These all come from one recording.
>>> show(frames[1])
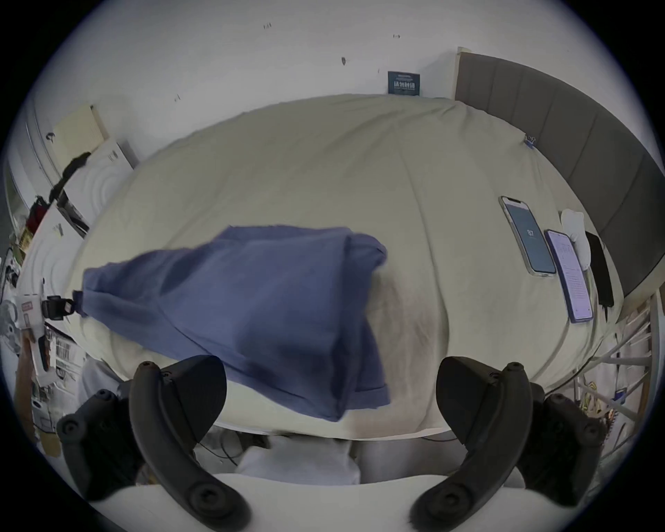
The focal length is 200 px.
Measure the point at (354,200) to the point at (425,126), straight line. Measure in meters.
About 0.350 metres apart.
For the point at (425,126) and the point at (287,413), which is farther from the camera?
The point at (425,126) is the farther one.
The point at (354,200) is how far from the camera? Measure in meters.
It's about 0.258 metres away.
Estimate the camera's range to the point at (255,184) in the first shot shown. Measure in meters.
Somewhere near 0.309 metres.
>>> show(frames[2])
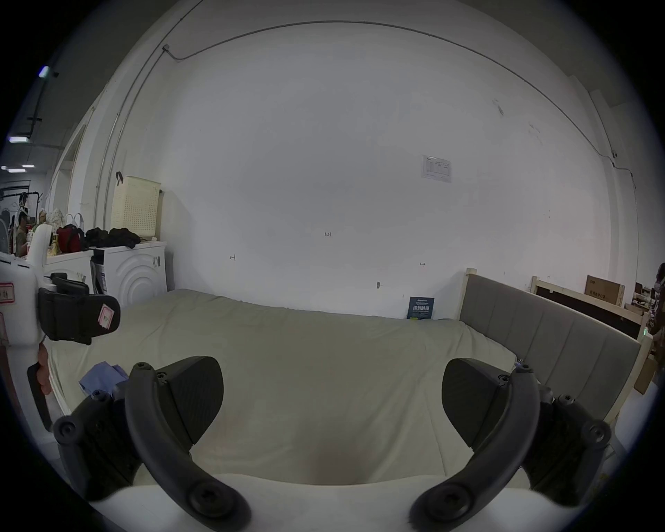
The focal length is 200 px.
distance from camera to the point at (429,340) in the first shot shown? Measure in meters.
Close to 0.158 metres.
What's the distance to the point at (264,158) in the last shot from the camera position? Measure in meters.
It's about 1.159 metres away.
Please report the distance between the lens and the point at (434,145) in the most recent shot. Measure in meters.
It's roughly 1.069 metres from the lens.
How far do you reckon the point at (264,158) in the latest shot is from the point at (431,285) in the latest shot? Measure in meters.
They're about 1.416 metres apart.
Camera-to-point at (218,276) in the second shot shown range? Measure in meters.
About 1.284 metres.
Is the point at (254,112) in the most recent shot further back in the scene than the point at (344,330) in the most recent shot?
yes
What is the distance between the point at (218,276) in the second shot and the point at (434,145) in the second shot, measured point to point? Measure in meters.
Approximately 1.798 metres.
